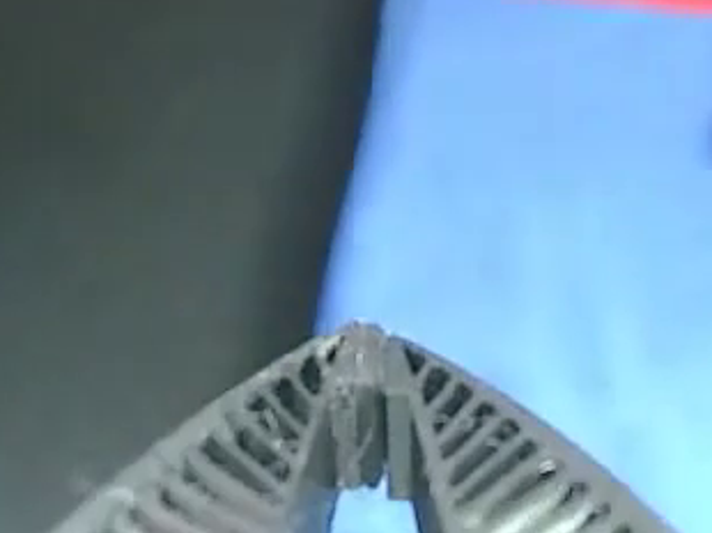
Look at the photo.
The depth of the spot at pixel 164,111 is 298 mm.
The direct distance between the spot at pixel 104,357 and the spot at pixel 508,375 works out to 111 mm.
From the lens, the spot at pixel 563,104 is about 266 mm away.
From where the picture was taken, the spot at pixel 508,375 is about 247 mm away.
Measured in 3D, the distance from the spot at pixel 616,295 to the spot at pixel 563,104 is 51 mm.
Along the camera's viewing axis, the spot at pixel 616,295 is 254 mm out.
